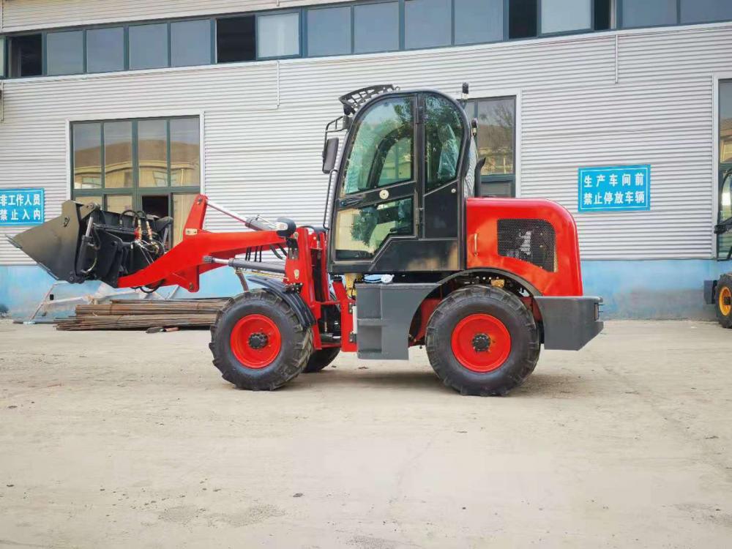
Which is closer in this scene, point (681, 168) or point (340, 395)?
point (340, 395)

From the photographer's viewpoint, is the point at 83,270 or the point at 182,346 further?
the point at 182,346

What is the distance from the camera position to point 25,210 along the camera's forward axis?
765 inches

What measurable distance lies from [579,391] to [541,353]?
3.16 m

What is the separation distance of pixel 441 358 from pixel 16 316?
15848mm

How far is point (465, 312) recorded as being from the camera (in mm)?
7016

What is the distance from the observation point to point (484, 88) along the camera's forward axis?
55.8 ft

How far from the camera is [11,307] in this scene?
19.2m

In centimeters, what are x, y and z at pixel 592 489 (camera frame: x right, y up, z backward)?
(133, -127, -420)

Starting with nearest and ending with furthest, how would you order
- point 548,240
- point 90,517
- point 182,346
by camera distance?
point 90,517 → point 548,240 → point 182,346

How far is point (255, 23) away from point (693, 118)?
10.8m

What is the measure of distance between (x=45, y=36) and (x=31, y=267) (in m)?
6.32

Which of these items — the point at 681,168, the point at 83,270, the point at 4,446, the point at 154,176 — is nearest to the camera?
the point at 4,446

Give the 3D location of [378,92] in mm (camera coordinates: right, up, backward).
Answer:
(143, 2025, -7938)

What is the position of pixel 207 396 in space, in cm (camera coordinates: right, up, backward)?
(-162, -124, -727)

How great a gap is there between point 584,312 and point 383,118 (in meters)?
2.79

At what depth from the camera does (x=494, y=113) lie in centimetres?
1705

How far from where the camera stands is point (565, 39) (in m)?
16.5

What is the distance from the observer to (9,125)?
19.8 metres

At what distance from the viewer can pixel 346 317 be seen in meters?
7.63

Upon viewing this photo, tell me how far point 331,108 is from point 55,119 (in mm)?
7799

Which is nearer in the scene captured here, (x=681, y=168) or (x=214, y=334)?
(x=214, y=334)

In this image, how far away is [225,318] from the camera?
7.56 metres
